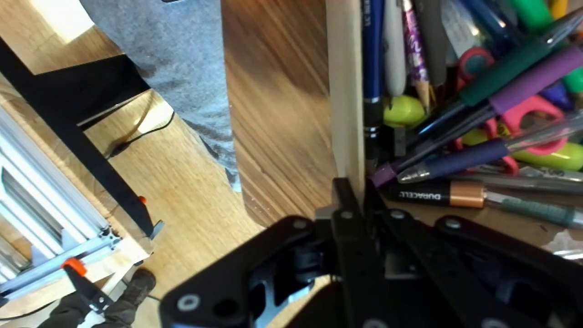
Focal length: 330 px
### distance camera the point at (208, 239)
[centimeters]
156.2 centimeters.

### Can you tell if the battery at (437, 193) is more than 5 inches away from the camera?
Yep

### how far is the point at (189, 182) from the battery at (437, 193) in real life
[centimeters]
About 135.1 centimeters, straight-line.

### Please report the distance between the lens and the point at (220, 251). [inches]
Around 62.7 inches.

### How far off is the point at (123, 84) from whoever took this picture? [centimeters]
Around 80.3 centimeters.

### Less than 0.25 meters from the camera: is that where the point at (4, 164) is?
Nope

